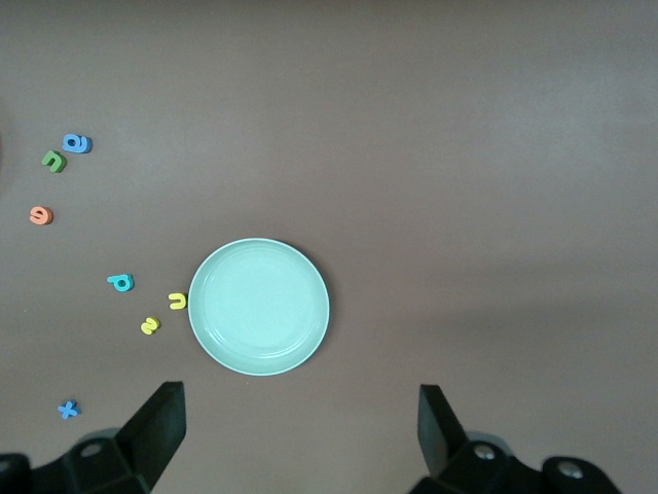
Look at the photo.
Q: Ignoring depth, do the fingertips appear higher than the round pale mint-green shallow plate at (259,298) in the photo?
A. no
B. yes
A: A.
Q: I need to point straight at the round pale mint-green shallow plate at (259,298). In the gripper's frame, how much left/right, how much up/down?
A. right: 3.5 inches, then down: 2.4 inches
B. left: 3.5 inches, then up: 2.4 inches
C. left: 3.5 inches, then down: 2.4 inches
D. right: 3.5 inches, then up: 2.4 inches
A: C.
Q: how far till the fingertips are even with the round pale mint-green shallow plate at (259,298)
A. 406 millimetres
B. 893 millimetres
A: A.
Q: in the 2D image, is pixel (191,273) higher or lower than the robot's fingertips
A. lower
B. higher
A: B.
